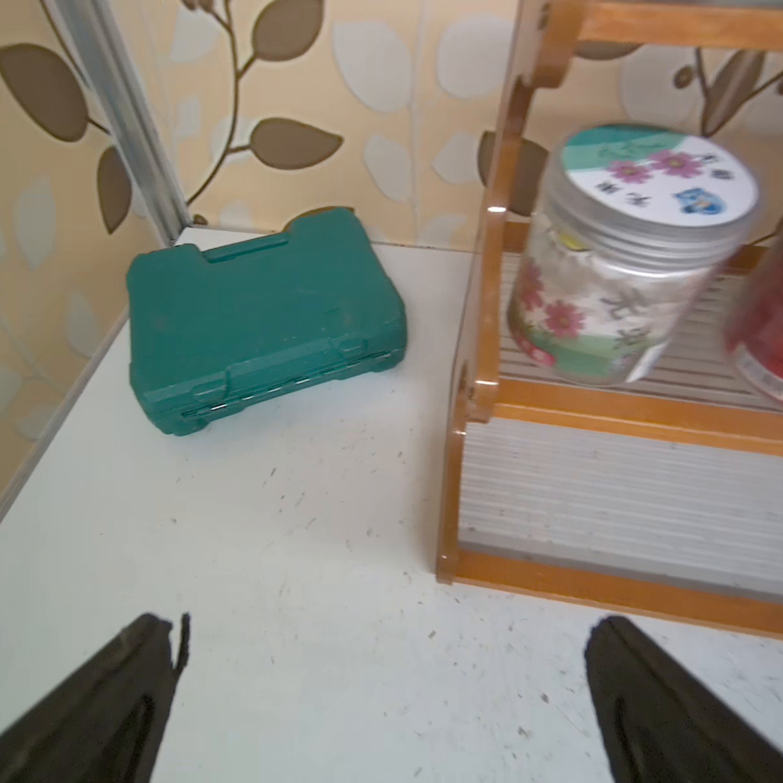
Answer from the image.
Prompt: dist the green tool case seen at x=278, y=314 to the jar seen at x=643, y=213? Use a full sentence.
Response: The segment joining the green tool case seen at x=278, y=314 and the jar seen at x=643, y=213 has a length of 30 centimetres.

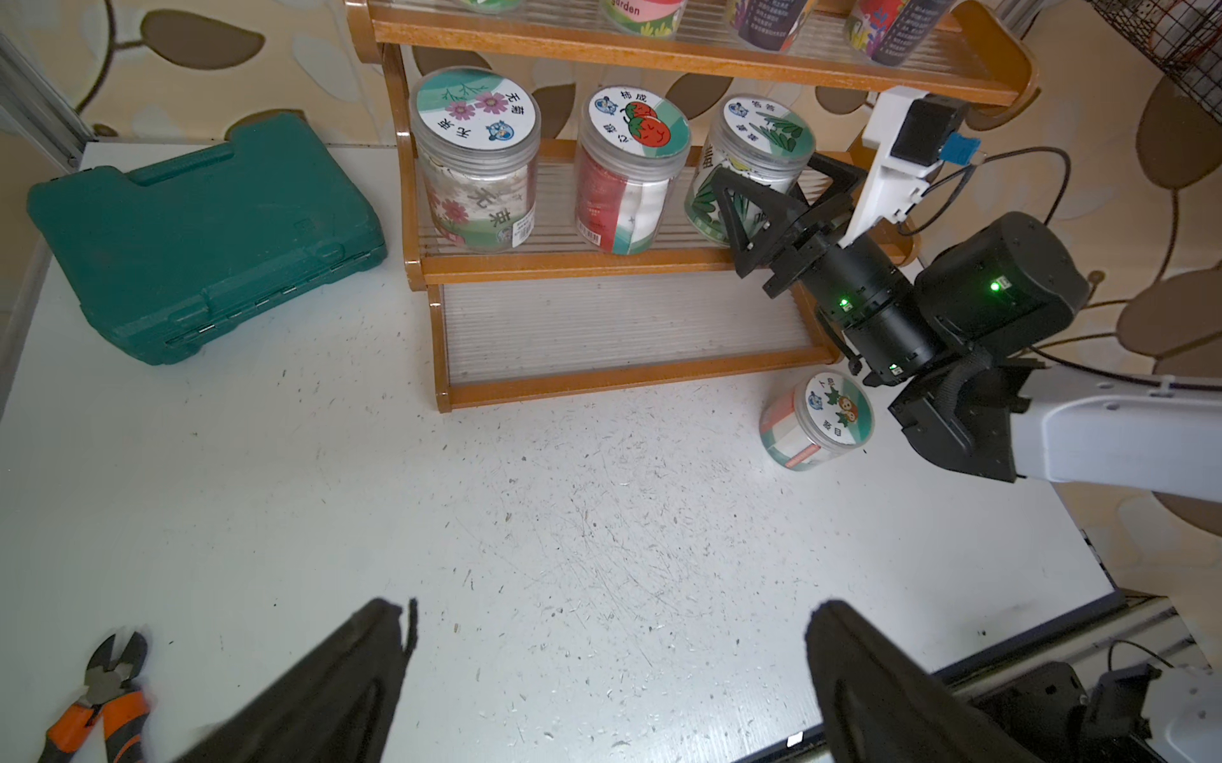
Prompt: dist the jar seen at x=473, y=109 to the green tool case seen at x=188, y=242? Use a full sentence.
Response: The segment joining the jar seen at x=473, y=109 and the green tool case seen at x=188, y=242 has a length of 33 centimetres.

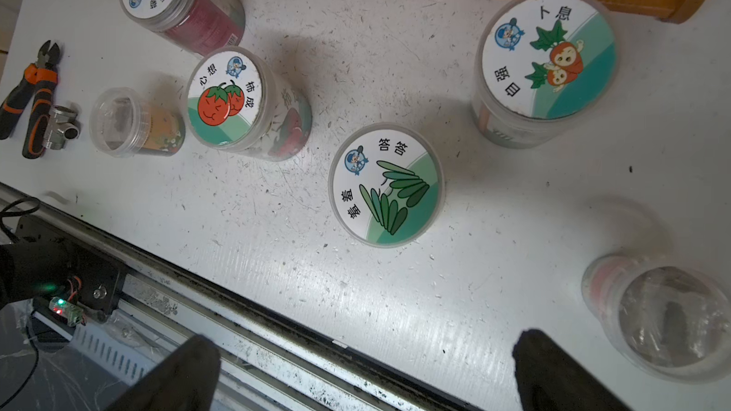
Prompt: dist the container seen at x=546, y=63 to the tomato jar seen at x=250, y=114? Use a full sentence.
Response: The segment joining the container seen at x=546, y=63 and the tomato jar seen at x=250, y=114 has a length of 21 centimetres.

